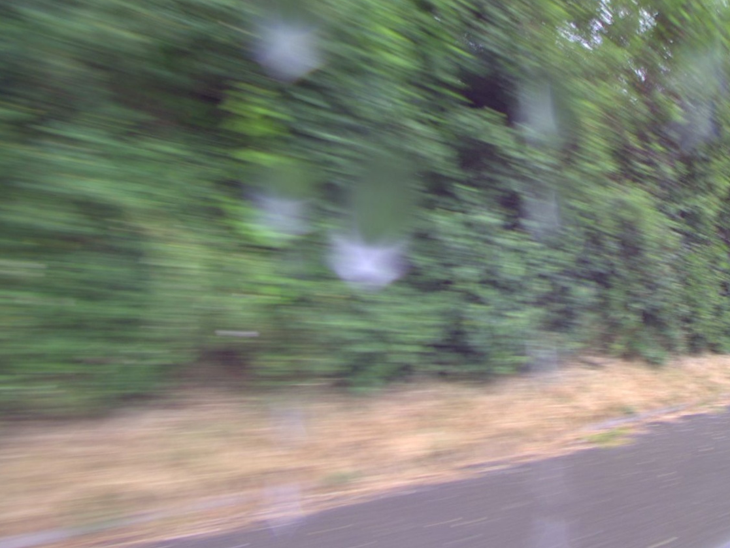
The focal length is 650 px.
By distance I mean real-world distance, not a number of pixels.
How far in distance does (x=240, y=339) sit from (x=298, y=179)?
1.33 metres

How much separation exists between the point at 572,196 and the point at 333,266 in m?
3.21

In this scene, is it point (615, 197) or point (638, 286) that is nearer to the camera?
point (615, 197)

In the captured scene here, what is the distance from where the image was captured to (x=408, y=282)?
20.6ft

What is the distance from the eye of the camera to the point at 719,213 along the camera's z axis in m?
10.0

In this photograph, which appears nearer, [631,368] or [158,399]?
[158,399]

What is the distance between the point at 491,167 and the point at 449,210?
2.26ft

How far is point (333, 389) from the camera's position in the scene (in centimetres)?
566

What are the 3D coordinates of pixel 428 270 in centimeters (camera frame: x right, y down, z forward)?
(61, -3, 618)

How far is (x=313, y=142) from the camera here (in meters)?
5.29

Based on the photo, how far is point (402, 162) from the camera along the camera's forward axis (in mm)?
6088

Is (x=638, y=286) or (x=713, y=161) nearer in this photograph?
(x=638, y=286)

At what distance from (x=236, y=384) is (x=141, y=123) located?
2076 millimetres

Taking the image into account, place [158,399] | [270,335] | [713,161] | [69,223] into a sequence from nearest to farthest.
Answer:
[69,223] < [158,399] < [270,335] < [713,161]

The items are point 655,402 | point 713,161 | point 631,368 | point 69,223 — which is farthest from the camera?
point 713,161

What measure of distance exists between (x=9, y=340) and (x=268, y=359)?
5.57 feet

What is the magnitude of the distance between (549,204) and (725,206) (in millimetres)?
4453

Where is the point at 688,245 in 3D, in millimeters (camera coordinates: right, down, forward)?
(5440, -473, 10410)

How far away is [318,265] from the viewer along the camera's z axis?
5.44m

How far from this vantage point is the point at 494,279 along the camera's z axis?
22.0 feet

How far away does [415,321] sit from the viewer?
582 centimetres

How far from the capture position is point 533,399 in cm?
655

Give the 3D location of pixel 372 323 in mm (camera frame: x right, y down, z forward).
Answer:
(74, 403, 5503)
